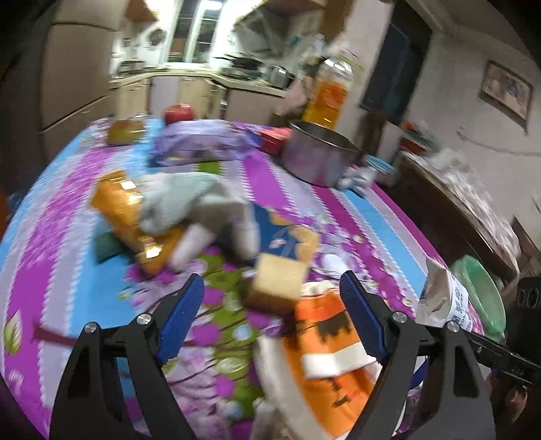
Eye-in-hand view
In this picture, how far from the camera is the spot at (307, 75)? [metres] It's about 1.181 m away.
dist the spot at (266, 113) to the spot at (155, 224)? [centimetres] They're about 154.9 cm apart.
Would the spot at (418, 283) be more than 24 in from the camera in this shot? no
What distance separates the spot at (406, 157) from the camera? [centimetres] Somewhere near 101.0 cm.
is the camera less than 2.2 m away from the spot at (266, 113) yes
